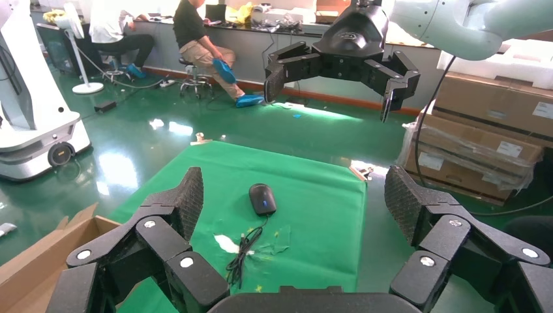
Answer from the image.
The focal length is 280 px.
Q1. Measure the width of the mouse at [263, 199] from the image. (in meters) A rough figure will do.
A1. For the mouse at [263, 199], the width is 0.06 m.

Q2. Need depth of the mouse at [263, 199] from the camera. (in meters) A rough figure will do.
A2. The mouse at [263, 199] appears at a camera distance of 0.75 m.

